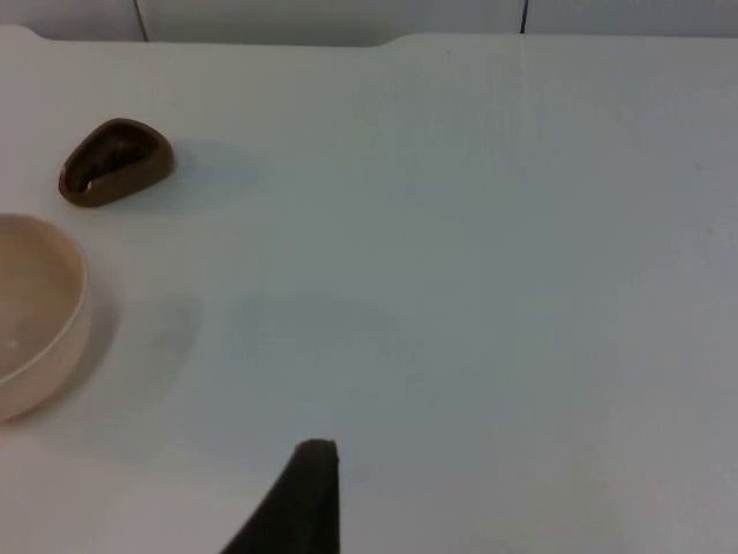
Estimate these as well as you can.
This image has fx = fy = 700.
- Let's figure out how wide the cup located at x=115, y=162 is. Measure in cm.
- roughly 6.1 cm
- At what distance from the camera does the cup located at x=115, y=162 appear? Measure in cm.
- roughly 57.7 cm
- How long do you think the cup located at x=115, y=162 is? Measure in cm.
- roughly 9.1 cm
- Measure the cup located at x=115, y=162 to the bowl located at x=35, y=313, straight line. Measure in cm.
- roughly 14.8 cm
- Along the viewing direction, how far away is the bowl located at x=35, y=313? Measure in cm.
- roughly 49.6 cm
